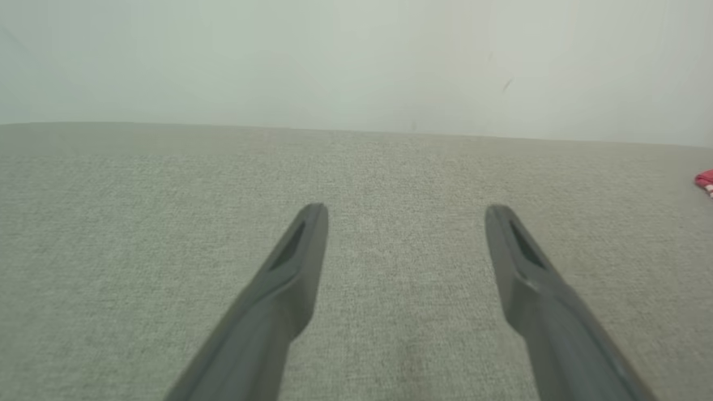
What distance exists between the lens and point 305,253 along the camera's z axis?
0.299 feet

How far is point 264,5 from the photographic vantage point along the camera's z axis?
0.461 m

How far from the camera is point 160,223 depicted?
22.5 cm

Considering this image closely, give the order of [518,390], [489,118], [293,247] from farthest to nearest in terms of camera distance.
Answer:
[489,118], [518,390], [293,247]

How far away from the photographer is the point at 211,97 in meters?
0.514

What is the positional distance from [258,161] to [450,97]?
0.335 meters

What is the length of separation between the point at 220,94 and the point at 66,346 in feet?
1.324

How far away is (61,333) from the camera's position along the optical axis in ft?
0.548

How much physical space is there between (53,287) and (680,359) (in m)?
0.291

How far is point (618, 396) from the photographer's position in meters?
0.054

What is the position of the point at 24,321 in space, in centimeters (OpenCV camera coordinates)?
(-13.9, 5.1, 17.2)

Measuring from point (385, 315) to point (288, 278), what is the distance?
10.5 centimetres

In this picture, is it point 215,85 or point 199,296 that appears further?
point 215,85

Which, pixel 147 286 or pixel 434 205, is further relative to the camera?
pixel 434 205

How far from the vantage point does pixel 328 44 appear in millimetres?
489

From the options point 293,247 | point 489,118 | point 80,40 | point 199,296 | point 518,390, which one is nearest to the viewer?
point 293,247

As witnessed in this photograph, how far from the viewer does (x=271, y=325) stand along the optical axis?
7.6cm

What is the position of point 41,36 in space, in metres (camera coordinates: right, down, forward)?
(-0.353, -0.185, 0.461)

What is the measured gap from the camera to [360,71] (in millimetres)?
508

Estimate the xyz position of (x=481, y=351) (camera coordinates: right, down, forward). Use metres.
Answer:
(0.055, 0.066, 0.166)

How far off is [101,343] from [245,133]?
0.713 feet

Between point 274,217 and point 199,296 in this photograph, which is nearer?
point 199,296

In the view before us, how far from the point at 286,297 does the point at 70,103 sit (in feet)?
1.824
